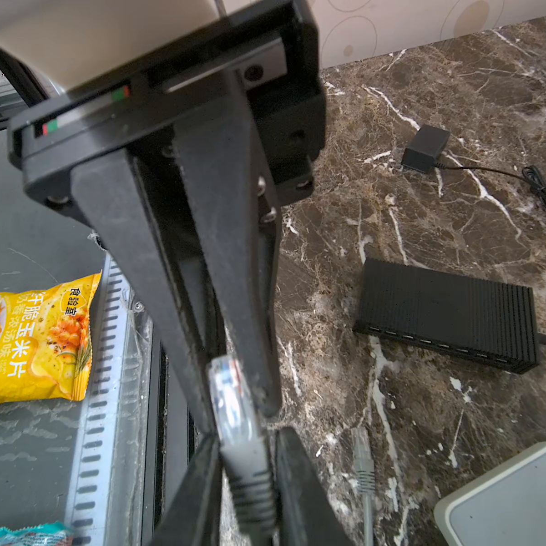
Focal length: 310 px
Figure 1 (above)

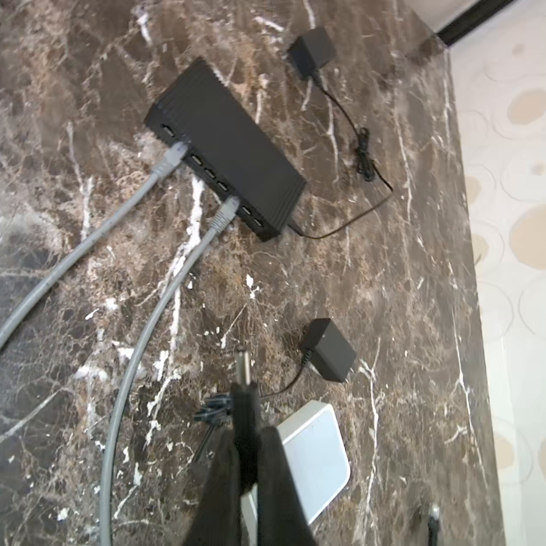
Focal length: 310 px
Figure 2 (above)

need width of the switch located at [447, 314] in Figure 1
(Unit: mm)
70 millimetres wide.
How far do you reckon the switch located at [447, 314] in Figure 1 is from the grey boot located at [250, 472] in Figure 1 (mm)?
Straight line: 255 millimetres.
